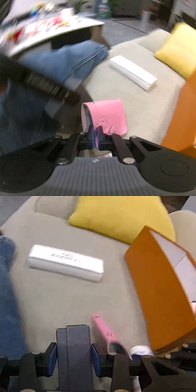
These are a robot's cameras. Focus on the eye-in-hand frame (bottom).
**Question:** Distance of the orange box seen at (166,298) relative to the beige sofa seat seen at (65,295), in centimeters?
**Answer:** About 18.4 cm.

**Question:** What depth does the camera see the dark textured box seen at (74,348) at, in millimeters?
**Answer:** 136 mm or so.

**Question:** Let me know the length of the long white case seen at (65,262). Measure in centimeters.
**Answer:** Roughly 14.9 cm at its longest.

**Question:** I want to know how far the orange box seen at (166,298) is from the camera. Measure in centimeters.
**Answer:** Estimated at 25.8 cm.

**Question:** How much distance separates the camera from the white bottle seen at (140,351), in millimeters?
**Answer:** It's roughly 231 mm from the lens.

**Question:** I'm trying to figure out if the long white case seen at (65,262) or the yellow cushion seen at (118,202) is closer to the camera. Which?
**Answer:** The long white case is closest.

